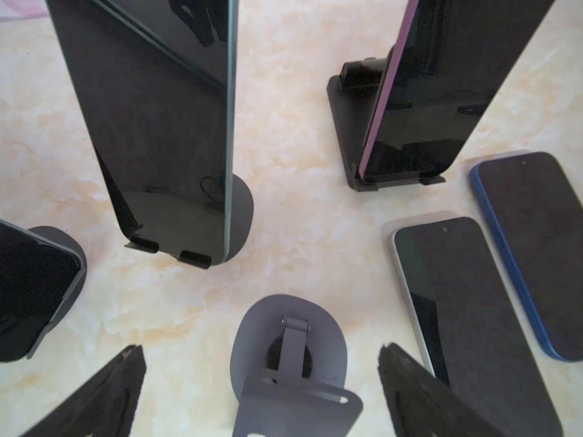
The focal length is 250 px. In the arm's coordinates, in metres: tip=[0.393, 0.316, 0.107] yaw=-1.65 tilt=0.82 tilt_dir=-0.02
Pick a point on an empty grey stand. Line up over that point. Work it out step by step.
Empty grey stand: at (290, 359)
Going straight down, the gripper lands at: (265, 336)
Offset right in the image ≈ 0.017 m
Offset up in the image ≈ -0.012 m
Image right, in the arm's axes = (cos(yaw), sin(yaw)) = (cos(-1.65), sin(-1.65)) = (-0.079, -0.997)
Image up, in the arm's axes = (-sin(yaw), cos(yaw)) = (0.997, -0.079)
Move = offset right × image right + offset up × image up = 0.017 × (-0.079, -0.997) + (-0.012) × (0.997, -0.079) = (-0.013, -0.016) m
Goal = tip + move = (0.393, 0.316) + (-0.013, -0.016) = (0.380, 0.300) m
Length of the move = √((-0.013)² + (-0.016)²) = 0.021 m
Lined up before moving (within 0.02 m)? 0.021 ≥ 0.02, so no
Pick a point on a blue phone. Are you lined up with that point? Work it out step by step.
Blue phone: at (548, 257)
Going straight down, the gripper lands at: (265, 336)
Offset right in the image ≈ 0.217 m
Offset up in the image ≈ 0.052 m
Image right, in the arm's axes = (cos(yaw), sin(yaw)) = (cos(-1.65), sin(-1.65)) = (-0.079, -0.997)
Image up, in the arm's axes = (-sin(yaw), cos(yaw)) = (0.997, -0.079)
Move = offset right × image right + offset up × image up = 0.217 × (-0.079, -0.997) + 0.052 × (0.997, -0.079) = (0.035, -0.220) m
Goal = tip + move = (0.393, 0.316) + (0.035, -0.220) = (0.428, 0.096) m
Length of the move = √(0.035² + (-0.220)²) = 0.223 m
Lined up (within 0.02 m)? 0.223 ≥ 0.02, so no
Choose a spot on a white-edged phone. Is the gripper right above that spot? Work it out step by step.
White-edged phone: at (460, 321)
Going straight down, the gripper lands at: (265, 336)
Offset right in the image ≈ 0.141 m
Offset up in the image ≈ 0.009 m
Image right, in the arm's axes = (cos(yaw), sin(yaw)) = (cos(-1.65), sin(-1.65)) = (-0.079, -0.997)
Image up, in the arm's axes = (-sin(yaw), cos(yaw)) = (0.997, -0.079)
Move = offset right × image right + offset up × image up = 0.141 × (-0.079, -0.997) + 0.009 × (0.997, -0.079) = (-0.002, -0.141) m
Goal = tip + move = (0.393, 0.316) + (-0.002, -0.141) = (0.391, 0.175) m
Length of the move = √((-0.002)² + (-0.141)²) = 0.141 m
Lined up (within 0.02 m)? 0.141 ≥ 0.02, so no
